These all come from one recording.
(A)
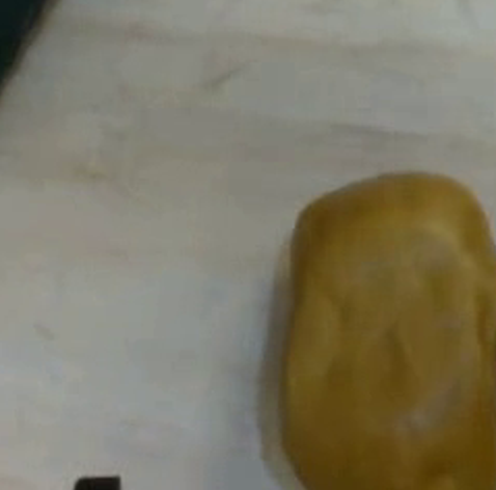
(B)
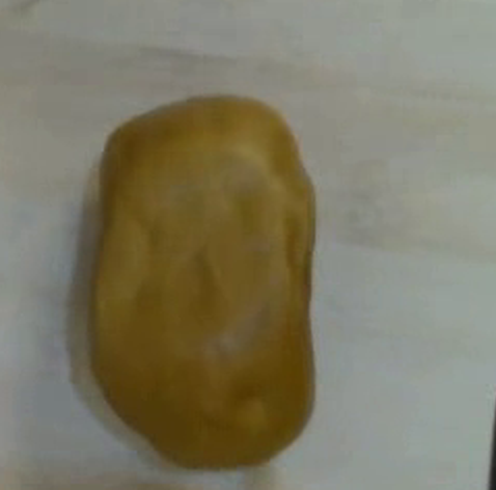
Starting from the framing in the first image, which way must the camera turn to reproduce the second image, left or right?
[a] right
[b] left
[a]

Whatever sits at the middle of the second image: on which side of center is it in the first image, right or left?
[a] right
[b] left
[a]

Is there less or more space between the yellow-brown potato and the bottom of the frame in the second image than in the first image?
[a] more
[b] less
[a]

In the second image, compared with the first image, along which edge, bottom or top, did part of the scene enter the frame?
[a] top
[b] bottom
[b]

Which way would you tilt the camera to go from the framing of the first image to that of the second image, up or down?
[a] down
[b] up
[a]

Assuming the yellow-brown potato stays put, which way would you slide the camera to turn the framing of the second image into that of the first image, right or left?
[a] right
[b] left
[b]

